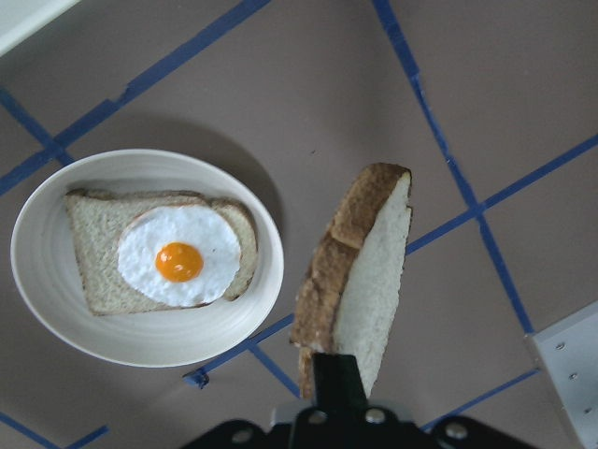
estimated width of the plate: 0.194 m
the plate/the bread near <348, 296> farther from lens: The plate
